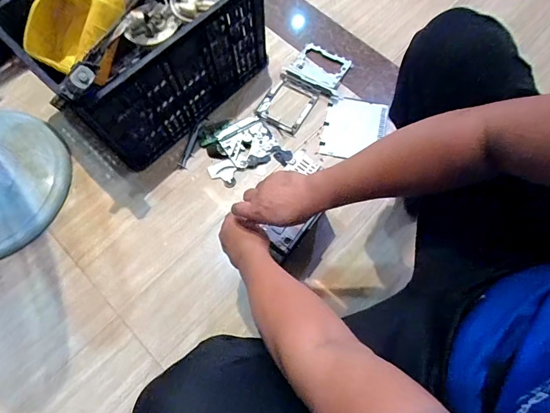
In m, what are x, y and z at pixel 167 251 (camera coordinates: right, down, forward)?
(-0.253, 0.106, 0.889)

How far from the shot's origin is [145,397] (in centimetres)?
36.7

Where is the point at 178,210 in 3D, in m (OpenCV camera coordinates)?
(-0.235, 0.010, 0.915)

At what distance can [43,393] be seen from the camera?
796 millimetres

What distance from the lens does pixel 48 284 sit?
0.883m

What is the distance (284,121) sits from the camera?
1.006 meters

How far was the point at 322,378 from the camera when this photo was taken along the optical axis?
31.3cm

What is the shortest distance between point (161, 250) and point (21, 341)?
1.156 feet

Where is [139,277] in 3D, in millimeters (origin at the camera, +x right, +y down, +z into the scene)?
(-313, 165, 872)

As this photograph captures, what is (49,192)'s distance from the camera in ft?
3.059

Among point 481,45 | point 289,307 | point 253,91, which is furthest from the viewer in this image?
point 253,91

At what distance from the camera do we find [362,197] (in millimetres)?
506

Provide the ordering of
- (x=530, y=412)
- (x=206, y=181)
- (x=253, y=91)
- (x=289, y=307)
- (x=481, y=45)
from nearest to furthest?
(x=530, y=412), (x=289, y=307), (x=481, y=45), (x=206, y=181), (x=253, y=91)

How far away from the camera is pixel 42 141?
96.8 cm

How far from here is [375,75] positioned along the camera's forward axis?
106.6 centimetres

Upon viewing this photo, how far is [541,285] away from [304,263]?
1.733 feet

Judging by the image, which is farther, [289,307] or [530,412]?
[289,307]

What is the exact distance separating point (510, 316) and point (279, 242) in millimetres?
391

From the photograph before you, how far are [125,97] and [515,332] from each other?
2.475ft

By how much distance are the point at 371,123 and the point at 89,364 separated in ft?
2.941

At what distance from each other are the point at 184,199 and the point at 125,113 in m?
0.242

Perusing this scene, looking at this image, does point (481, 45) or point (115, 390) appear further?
point (115, 390)
